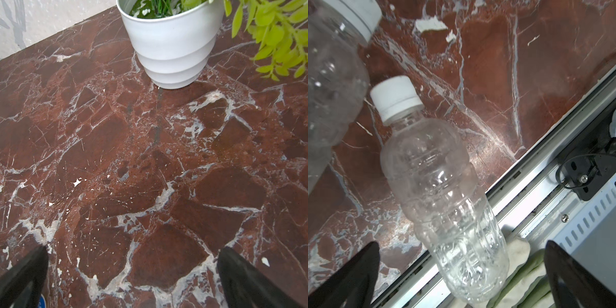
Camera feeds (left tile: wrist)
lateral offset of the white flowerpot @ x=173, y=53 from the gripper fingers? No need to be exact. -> Estimate: 53 mm to the right.
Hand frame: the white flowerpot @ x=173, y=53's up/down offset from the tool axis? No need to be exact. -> Estimate: 96 mm up.
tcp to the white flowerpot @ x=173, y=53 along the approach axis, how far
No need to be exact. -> 172 mm in the pointing direction.
